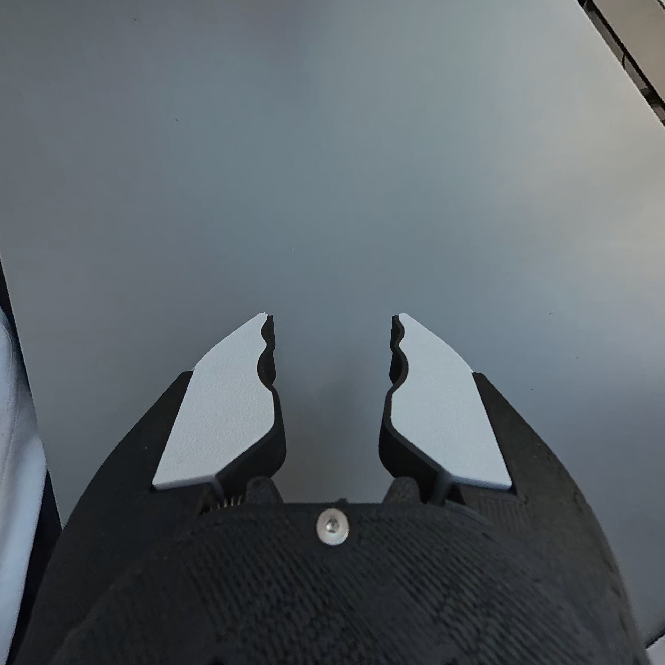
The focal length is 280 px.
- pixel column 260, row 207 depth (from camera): 0.21 m
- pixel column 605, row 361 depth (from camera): 0.22 m
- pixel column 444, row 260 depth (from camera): 0.22 m
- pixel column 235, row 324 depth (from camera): 0.19 m
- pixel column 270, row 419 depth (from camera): 0.07 m
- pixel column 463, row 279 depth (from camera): 0.22 m
